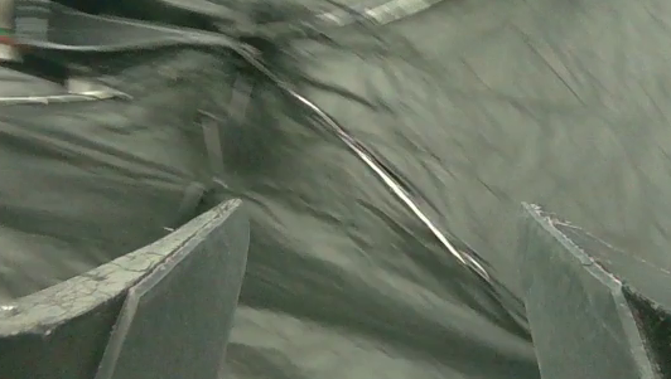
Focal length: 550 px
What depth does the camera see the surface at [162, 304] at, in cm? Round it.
10 cm from the camera.
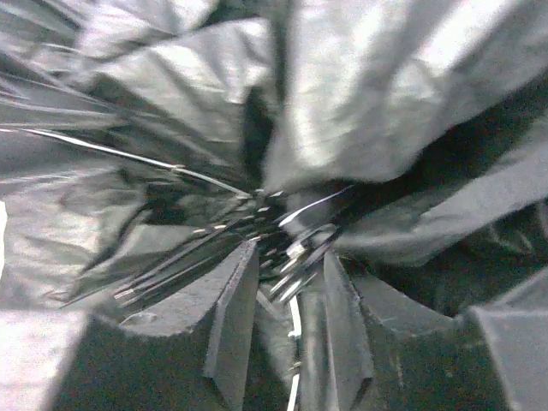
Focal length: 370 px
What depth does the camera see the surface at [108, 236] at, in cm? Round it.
24 cm from the camera.
